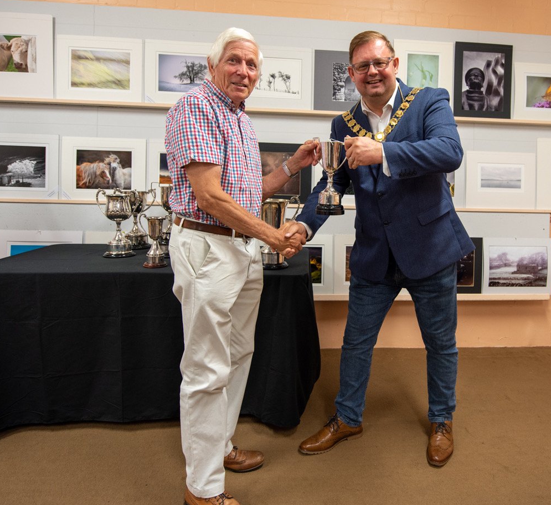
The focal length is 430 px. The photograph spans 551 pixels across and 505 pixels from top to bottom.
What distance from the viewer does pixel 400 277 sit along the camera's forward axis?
2.15m

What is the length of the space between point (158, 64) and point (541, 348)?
4013 mm

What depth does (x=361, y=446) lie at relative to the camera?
229 centimetres

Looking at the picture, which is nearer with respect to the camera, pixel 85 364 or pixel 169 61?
pixel 85 364

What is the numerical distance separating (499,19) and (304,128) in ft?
6.15

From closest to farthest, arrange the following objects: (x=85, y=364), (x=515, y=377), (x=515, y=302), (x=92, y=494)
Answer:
(x=92, y=494), (x=85, y=364), (x=515, y=377), (x=515, y=302)

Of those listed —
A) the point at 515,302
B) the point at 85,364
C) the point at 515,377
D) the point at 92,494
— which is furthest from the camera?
the point at 515,302

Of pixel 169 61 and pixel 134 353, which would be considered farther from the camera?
pixel 169 61

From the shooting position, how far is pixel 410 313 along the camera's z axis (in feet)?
12.3

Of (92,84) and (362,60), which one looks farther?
(92,84)

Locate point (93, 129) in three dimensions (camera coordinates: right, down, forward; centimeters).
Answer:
(-142, -96, 337)

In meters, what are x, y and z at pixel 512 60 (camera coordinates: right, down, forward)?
(1.97, -1.60, 3.59)

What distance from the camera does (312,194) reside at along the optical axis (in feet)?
7.64

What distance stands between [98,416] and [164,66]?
252cm

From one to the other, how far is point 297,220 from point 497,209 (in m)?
2.30

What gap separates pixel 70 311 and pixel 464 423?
2289mm

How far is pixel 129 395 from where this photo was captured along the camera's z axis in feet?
7.73

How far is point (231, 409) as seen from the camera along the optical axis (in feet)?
6.45

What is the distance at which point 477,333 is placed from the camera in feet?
12.5

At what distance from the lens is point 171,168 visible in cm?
165

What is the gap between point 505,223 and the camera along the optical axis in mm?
3680

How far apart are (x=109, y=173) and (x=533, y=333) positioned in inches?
152

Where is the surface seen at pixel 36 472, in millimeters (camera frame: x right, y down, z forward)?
(-1119, 1029, 2026)
